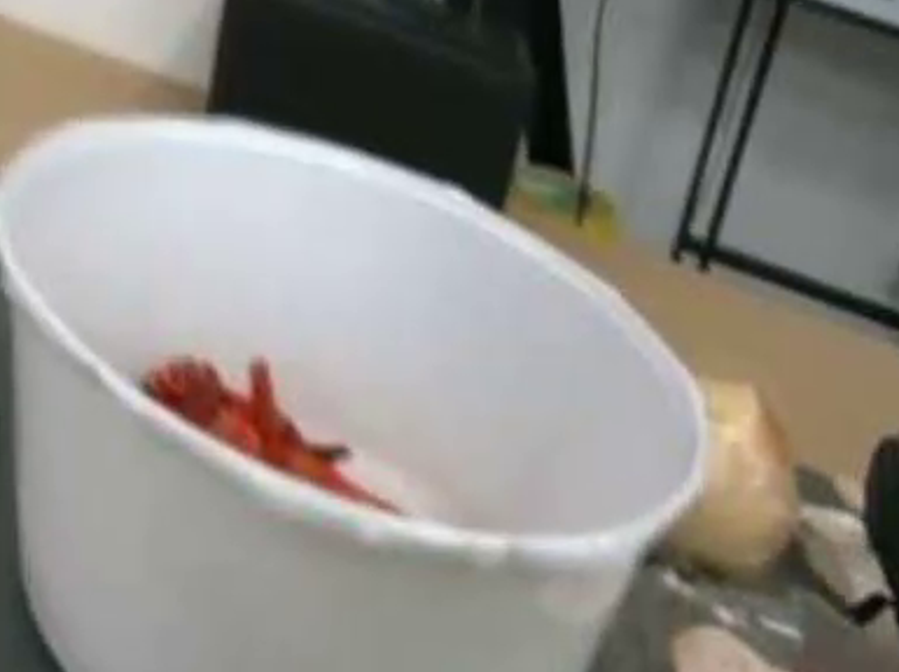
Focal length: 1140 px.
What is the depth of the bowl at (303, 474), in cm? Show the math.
True size ≈ 17.7 cm
Edge pixels: (10, 303), (597, 645)
Size in pixels = √((597 − 10)² + (645 − 303)²) = 679 px
Distance from the camera = focal length × true size ÷ size in pixels = 1140 × 17.7 ÷ 679 = 29.7 cm
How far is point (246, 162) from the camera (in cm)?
44.8
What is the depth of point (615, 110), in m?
2.982
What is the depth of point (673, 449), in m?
0.350
